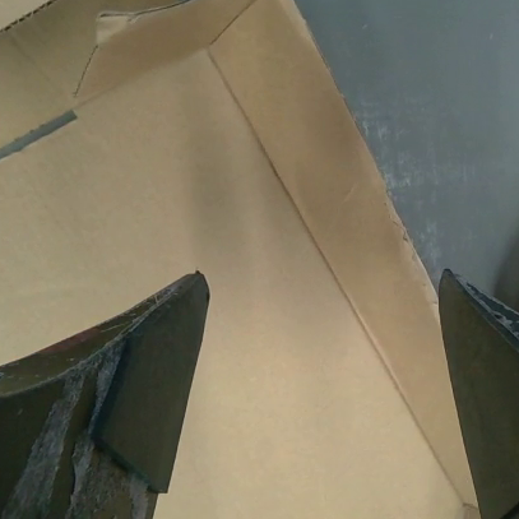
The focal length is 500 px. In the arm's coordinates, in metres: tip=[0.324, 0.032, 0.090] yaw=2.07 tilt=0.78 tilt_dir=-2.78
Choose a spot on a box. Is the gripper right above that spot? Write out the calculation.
Box: at (124, 146)
Where the gripper would land: (300, 245)
Gap right in the image: about -0.074 m
Gap up in the image: about 0.042 m
Image right, in the arm's axes = (cos(yaw), sin(yaw)) = (cos(2.07), sin(2.07)) = (-0.479, 0.878)
Image up, in the arm's axes = (-sin(yaw), cos(yaw)) = (-0.878, -0.479)
Move = gap right * image right + gap up * image up = -0.074 * (-0.479, 0.878) + 0.042 * (-0.878, -0.479) = (-0.001, -0.085) m
Target = tip + move = (0.324, 0.032) + (-0.001, -0.085) = (0.323, -0.053) m
Distance to move = sqrt((-0.001)^2 + (-0.085)^2) = 0.085 m
Lined up (within 0.02 m)? 0.085 >= 0.02, so no
